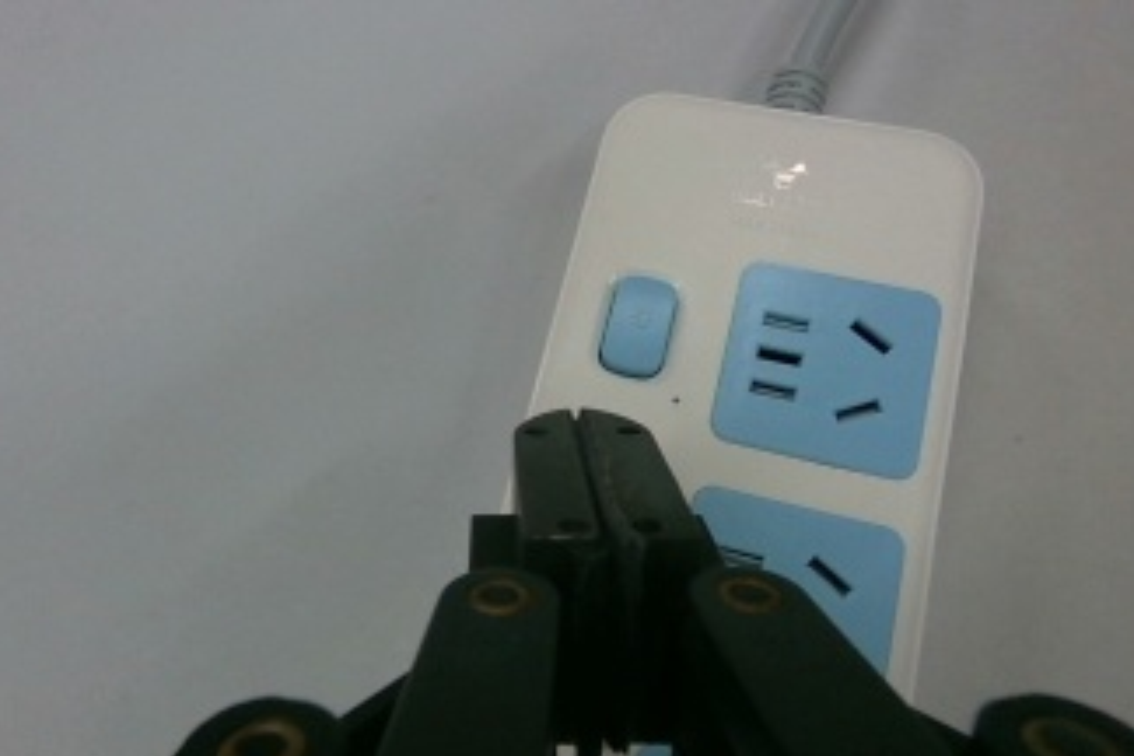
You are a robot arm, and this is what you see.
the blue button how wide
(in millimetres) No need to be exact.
My estimate is 12 mm.
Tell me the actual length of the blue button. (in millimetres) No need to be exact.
My estimate is 19 mm.
